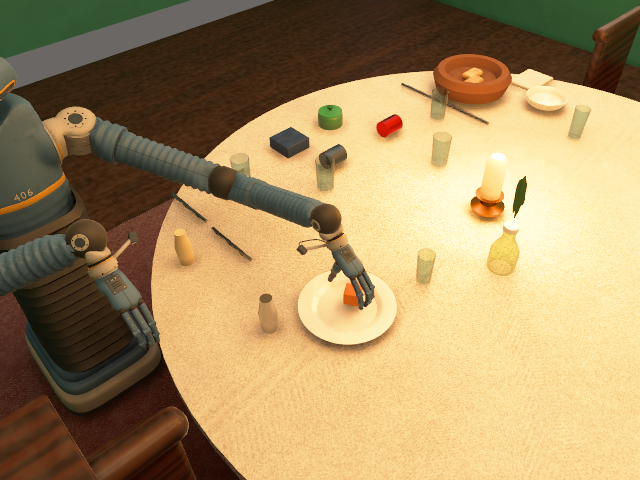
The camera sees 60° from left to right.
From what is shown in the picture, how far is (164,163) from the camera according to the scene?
183.1 cm

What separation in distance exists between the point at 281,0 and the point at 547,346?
4.996 metres

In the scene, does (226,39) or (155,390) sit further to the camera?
(226,39)

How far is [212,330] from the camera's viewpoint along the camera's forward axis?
165.6 centimetres

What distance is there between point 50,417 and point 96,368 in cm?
108.7

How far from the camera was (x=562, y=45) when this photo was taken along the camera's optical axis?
4716mm

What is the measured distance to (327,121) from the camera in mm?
2412

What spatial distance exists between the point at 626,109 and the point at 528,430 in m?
1.749

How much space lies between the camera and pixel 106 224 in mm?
3185

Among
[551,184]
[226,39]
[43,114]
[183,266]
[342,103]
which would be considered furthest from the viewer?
[226,39]

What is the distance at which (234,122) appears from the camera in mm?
3955

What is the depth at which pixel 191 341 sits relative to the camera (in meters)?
1.628

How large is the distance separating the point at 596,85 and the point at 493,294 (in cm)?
172.0

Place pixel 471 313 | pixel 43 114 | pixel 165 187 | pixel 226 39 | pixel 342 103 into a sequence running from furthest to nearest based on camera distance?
pixel 226 39
pixel 43 114
pixel 165 187
pixel 342 103
pixel 471 313

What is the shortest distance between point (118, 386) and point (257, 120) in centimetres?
128.1

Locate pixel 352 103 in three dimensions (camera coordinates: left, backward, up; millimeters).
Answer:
(-151, -2604, 636)

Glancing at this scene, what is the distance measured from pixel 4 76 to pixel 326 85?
2.987 metres

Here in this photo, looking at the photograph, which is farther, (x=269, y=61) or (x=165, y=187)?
(x=269, y=61)

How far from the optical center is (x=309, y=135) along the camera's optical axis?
2414mm

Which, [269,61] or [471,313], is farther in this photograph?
[269,61]

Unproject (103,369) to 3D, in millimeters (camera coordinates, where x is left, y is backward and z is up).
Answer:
(869, -2242, -520)

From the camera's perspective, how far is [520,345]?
158.7 centimetres

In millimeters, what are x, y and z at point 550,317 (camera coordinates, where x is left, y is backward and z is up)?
(-684, -1657, -230)
